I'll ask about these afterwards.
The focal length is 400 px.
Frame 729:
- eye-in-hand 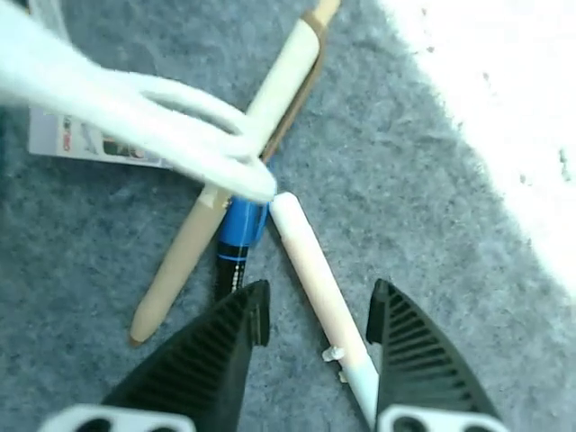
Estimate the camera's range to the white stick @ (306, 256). Close to 5.9 in.
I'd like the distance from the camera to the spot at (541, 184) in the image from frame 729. Maybe 6.2 in.
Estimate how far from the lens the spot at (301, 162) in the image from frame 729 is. That's 6.0 in.
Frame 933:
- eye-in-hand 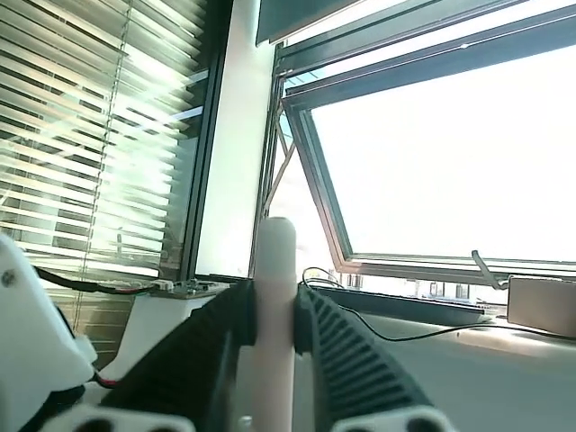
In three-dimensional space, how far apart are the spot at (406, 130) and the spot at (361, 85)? Looks like 5.0 in.
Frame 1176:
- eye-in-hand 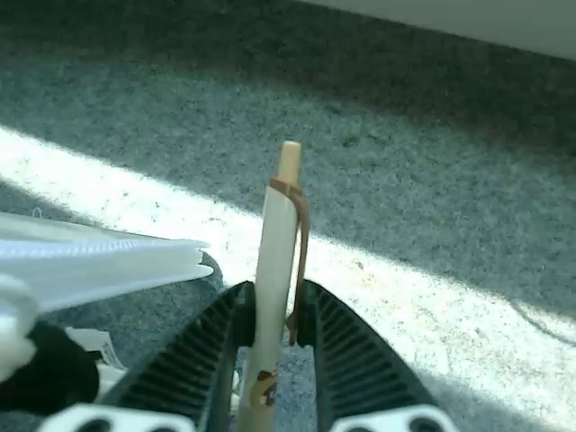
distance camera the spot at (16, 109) The depth is 13.4 in.
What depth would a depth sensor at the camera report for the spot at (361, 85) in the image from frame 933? Somewhere near 32.3 in.
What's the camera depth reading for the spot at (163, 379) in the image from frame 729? It's about 3.4 in away.
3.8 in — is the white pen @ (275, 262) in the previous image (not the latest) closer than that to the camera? No
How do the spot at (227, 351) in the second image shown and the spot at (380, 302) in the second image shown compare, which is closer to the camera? That would be the spot at (227, 351) in the second image shown.
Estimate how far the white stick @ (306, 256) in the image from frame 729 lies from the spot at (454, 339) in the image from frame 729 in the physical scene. They're about 2.8 in apart.
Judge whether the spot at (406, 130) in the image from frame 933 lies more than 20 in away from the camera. Yes
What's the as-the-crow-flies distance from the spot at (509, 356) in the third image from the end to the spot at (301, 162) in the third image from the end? I'd say 4.7 in.
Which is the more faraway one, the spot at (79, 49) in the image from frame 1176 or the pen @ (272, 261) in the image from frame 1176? It's the spot at (79, 49) in the image from frame 1176.
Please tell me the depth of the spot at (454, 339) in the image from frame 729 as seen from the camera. Roughly 6.5 in from the viewpoint.
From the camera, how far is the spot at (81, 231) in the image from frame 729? Estimated at 6.0 in.
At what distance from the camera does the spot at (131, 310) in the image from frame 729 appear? That's 6.2 in.
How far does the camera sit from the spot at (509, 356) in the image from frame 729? Its depth is about 6.6 in.
